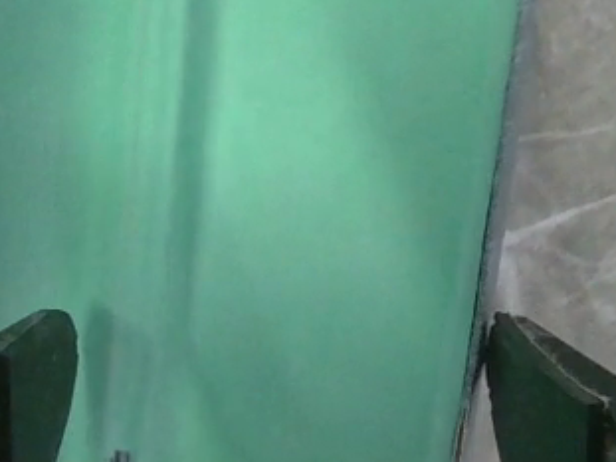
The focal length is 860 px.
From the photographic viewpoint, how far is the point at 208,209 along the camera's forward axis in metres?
0.165

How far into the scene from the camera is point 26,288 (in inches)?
6.04

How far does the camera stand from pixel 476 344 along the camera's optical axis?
0.157m

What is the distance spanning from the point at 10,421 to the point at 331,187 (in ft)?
0.230

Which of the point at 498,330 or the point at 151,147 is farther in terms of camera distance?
the point at 151,147

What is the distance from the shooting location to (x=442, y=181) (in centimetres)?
15.4

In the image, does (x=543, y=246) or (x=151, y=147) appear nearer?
(x=151, y=147)

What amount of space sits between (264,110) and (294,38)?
0.046 feet

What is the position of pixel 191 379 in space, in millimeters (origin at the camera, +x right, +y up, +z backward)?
(-23, -29, -171)

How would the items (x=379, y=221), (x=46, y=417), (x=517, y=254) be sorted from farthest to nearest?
(x=517, y=254) → (x=379, y=221) → (x=46, y=417)

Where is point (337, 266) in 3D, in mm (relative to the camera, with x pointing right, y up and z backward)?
(5, -7, -160)

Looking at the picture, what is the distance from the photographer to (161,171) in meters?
0.165

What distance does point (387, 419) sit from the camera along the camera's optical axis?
0.161 m

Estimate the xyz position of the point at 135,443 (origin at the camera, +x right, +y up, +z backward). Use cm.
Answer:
(-3.5, -4.3, -17.5)

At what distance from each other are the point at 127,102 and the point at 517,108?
0.302 feet

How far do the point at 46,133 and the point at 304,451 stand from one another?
0.076 meters

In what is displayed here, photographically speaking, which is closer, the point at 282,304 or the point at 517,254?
the point at 282,304

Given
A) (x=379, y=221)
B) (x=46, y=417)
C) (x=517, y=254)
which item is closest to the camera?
(x=46, y=417)

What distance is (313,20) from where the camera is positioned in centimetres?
15.7

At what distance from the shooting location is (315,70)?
0.517 ft

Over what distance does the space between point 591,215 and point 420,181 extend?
7.9 cm

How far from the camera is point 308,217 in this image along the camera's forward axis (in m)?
0.161

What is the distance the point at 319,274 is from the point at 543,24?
8.6cm
